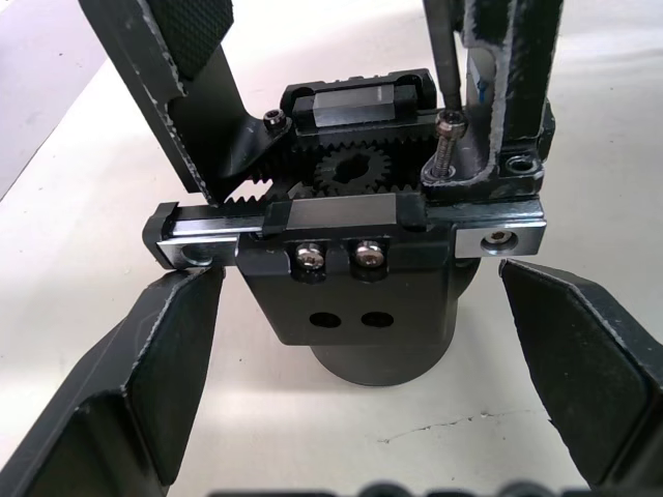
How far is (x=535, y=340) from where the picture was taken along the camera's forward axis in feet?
0.284

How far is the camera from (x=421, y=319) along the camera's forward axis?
7.5cm

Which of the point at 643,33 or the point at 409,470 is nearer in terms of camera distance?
the point at 409,470

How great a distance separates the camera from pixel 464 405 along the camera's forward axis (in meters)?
0.103

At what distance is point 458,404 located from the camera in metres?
0.103

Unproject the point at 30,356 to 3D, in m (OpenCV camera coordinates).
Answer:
(-0.105, 0.037, 0.142)

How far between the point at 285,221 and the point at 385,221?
1.8 centimetres

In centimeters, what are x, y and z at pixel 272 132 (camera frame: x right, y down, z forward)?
(-1.3, -2.6, 9.1)

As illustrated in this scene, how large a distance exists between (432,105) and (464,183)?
3.2cm

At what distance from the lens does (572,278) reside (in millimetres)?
80

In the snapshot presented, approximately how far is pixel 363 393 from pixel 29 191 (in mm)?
211

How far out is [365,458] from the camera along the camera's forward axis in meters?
0.100

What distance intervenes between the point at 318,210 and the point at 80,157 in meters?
0.212

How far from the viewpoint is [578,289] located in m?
0.074

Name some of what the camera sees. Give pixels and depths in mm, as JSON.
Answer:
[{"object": "screw", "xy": [445, 140], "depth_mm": 69}]

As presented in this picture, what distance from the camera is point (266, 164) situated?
0.094 meters

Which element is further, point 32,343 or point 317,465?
point 32,343

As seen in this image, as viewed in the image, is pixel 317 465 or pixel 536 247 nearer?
pixel 536 247
